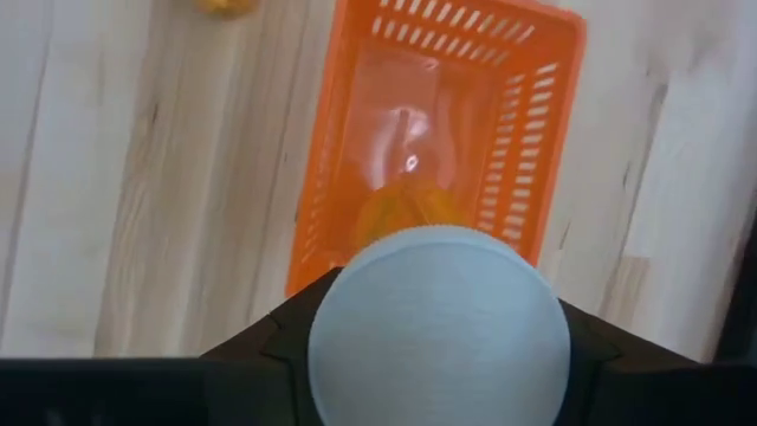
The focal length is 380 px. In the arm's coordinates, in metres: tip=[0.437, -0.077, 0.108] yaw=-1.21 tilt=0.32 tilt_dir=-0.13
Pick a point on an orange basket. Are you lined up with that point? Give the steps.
Orange basket: at (447, 89)
Where the gripper would land: (417, 280)
Error right in the image ≈ 0.045 m
Error up in the image ≈ 0.081 m
Image right, in the arm's axes = (cos(yaw), sin(yaw)) = (cos(-1.21), sin(-1.21)) = (0.353, -0.936)
Image up, in the arm's axes = (-sin(yaw), cos(yaw)) = (0.936, 0.353)
Move = error right × image right + error up × image up = 0.045 × (0.353, -0.936) + 0.081 × (0.936, 0.353) = (0.092, -0.014) m
Goal = tip + move = (0.437, -0.077) + (0.092, -0.014) = (0.529, -0.091) m
Length of the move = √(0.092² + (-0.014)²) = 0.093 m
Lined up (within 0.02 m)? 0.093 ≥ 0.02, so no
